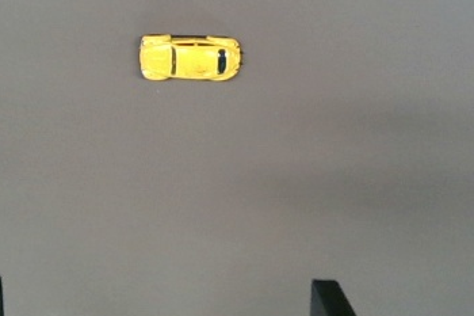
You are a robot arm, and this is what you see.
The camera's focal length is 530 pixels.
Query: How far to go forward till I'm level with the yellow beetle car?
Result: 38.1 centimeters
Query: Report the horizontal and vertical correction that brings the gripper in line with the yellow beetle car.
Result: 0.1 centimeters right, 6.0 centimeters up
